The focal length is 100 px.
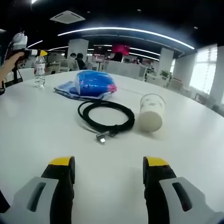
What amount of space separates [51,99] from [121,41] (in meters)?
4.854

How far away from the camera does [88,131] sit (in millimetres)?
193

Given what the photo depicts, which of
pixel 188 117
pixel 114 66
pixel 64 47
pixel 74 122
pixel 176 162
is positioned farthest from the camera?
pixel 64 47

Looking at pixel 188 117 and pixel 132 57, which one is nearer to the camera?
pixel 188 117

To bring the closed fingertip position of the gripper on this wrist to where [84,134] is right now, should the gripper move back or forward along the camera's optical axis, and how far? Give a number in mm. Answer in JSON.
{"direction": "forward", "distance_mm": 54}

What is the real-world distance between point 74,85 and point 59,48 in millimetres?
5079

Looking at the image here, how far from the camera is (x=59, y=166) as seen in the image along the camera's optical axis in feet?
0.244

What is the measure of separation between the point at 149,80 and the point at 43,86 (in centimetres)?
301.3

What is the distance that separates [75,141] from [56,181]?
0.368 feet

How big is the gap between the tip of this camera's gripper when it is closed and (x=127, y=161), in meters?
0.036

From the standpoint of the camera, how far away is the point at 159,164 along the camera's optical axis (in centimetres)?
8.2

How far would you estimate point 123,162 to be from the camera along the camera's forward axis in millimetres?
143

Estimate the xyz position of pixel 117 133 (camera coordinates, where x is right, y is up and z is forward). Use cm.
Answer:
(1.1, -4.4, 19.6)

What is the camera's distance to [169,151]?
17.7cm

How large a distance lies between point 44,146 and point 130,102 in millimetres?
331

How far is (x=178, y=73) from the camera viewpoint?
3.532 m

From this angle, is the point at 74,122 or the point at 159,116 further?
the point at 74,122

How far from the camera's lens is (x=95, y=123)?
7.91 inches

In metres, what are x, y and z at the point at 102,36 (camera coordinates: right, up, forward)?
(-0.419, 3.627, 3.698)

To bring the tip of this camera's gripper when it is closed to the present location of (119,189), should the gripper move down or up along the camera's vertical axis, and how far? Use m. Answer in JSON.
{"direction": "down", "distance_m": 0.044}

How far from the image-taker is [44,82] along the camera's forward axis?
39.8 cm

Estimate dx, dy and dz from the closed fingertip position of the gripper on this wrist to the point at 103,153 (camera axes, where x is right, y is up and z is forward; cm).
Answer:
(-1.7, -1.2, 2.5)

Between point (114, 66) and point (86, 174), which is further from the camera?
point (114, 66)

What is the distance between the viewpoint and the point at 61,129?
17.9 centimetres

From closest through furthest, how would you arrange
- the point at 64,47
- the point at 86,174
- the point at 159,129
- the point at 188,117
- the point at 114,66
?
the point at 86,174
the point at 159,129
the point at 188,117
the point at 114,66
the point at 64,47

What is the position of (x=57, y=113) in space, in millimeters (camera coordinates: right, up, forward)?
(-138, -5, 224)

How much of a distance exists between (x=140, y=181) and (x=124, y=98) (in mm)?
342
